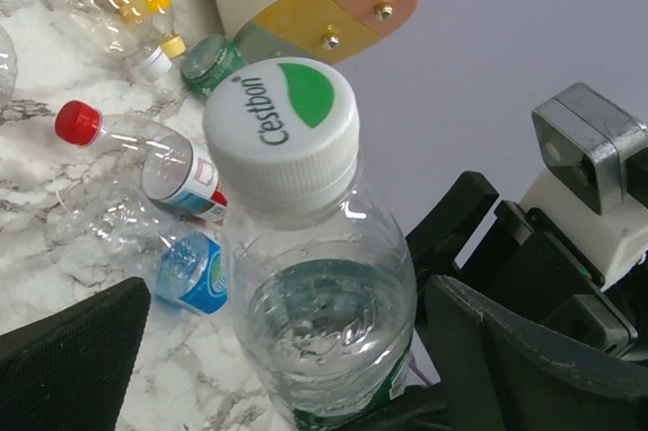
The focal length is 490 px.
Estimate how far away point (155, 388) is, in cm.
40.6
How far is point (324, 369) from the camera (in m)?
0.159
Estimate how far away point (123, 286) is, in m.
0.134
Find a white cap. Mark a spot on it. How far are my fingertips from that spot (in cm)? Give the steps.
Where the fingertips would meet: pixel (285, 286), depth ≈ 14.9 cm
White cap: pixel (279, 122), depth ≈ 10.4 cm
Forward = object depth − fingertip depth = 10.4 − 14.9 = -4.5 cm
Right of the fingertips ≈ 0.1 cm
Down from the fingertips ≈ -4.0 cm
Total distance = √(forward² + right² + down²) = √((-4.5)² + 0.1² + (-4.0)²) = 6.0 cm
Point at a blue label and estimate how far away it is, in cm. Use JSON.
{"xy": [207, 297], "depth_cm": 42.0}
